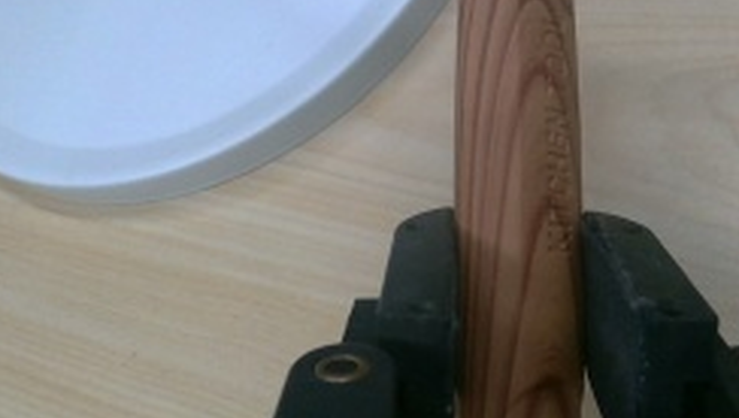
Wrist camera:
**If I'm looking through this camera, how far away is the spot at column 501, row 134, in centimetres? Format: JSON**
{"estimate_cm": 8.2}

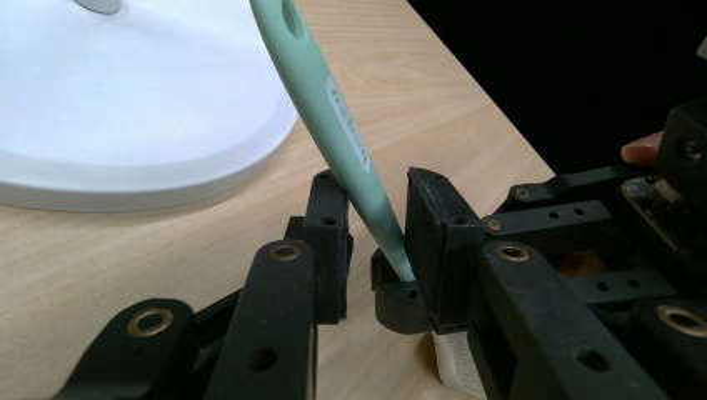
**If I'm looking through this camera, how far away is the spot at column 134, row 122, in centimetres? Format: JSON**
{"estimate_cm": 14.2}

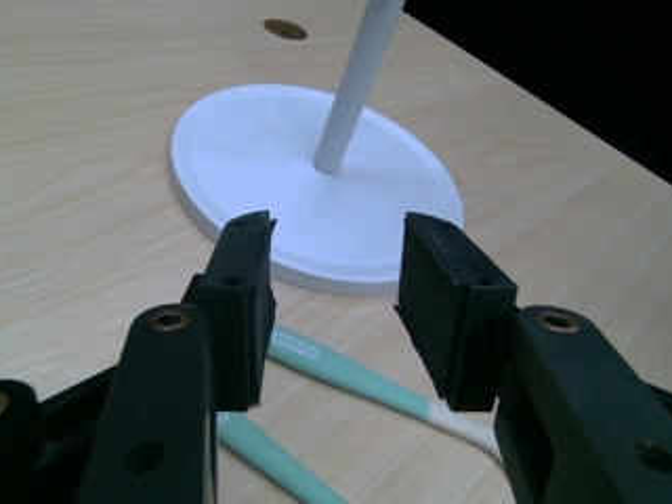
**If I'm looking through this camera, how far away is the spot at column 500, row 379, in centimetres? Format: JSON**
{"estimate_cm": 8.3}

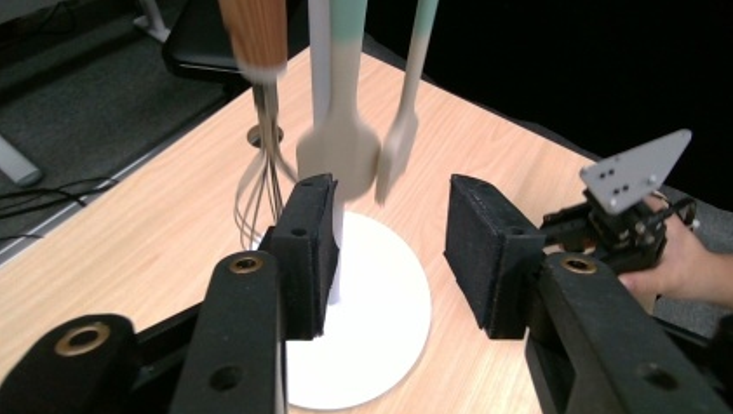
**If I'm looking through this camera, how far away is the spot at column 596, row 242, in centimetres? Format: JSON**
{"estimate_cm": 35.8}

